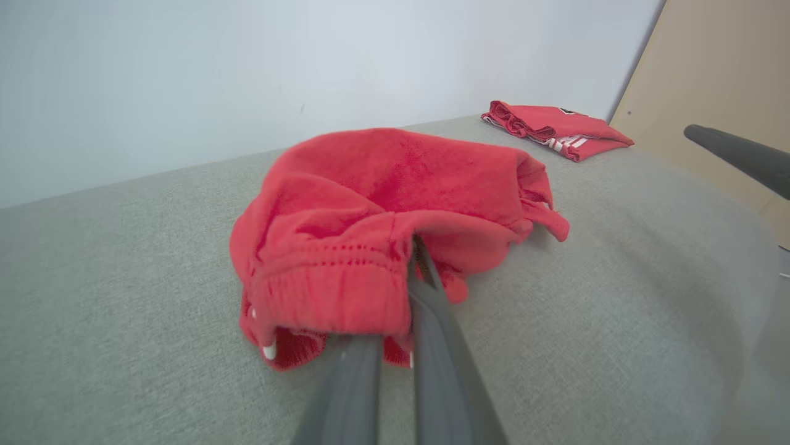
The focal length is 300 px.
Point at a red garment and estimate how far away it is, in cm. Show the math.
Position in the image: (577, 135)
Opposite edges: (489, 111), (614, 148)
Size in the image = √((614 - 489)² + (148 - 111)²) = 130 px
True size ≈ 20.2 cm
Distance from the camera = focal length × true size / size in the image = 300 × 20.2 / 130 = 46.6 cm
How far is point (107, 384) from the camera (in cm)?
14.8
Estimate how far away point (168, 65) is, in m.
0.400
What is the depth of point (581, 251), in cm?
26.8
